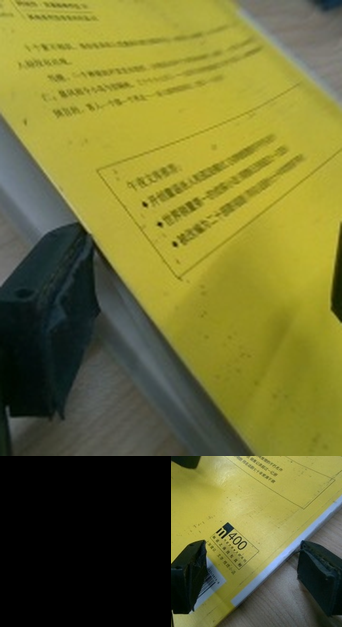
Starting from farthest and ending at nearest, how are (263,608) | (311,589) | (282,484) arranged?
(282,484) → (263,608) → (311,589)

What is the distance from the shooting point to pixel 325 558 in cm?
7.3

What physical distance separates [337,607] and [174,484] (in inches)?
6.41

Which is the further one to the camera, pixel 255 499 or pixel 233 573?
pixel 255 499

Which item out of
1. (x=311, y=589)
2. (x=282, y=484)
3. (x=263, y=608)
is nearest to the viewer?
(x=311, y=589)

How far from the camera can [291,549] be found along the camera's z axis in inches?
3.55

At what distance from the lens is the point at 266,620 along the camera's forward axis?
3.92 inches

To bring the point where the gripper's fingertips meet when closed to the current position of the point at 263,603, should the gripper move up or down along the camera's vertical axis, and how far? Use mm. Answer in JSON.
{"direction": "down", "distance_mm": 35}

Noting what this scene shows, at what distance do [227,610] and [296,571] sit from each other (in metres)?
0.054

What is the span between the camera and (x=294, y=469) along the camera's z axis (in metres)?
0.133

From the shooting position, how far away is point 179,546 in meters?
0.107

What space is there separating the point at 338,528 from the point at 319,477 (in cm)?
4.2

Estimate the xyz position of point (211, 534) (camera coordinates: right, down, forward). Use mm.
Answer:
(-30, -5, 101)

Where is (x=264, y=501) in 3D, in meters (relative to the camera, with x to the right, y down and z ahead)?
(0.005, -0.027, 0.106)

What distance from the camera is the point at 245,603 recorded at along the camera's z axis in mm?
106

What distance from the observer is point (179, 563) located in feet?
0.209

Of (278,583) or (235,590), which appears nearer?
(235,590)

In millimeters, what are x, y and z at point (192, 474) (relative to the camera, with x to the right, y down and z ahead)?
(-63, -65, 145)

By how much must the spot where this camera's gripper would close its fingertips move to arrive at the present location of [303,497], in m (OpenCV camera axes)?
(0.039, -0.040, 0.008)

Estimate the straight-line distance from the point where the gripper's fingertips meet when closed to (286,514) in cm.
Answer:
3.6

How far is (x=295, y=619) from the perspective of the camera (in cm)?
9.8

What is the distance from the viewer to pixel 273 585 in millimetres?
109

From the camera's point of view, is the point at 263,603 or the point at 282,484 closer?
the point at 263,603

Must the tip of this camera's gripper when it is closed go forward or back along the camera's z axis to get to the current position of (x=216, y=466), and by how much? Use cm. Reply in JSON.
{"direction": "forward", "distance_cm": 3.3}

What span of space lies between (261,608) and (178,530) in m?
0.084

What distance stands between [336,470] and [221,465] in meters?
0.097
